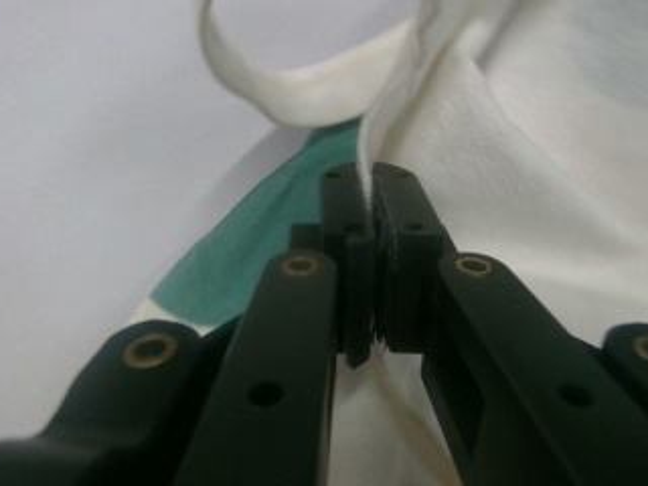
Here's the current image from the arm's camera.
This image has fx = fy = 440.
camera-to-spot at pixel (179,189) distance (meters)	0.148
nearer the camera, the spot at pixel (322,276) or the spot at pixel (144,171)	spot at pixel (322,276)
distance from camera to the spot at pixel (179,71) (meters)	0.162
